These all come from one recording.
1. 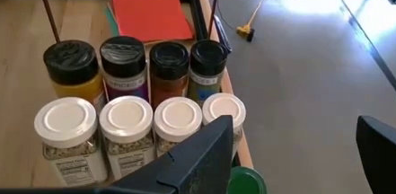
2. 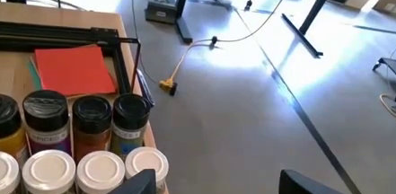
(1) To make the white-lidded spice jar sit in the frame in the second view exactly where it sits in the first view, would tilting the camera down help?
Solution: yes
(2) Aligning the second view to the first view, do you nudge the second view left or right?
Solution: right
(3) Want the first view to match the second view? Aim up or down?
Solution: up
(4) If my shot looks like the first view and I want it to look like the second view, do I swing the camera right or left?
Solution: right
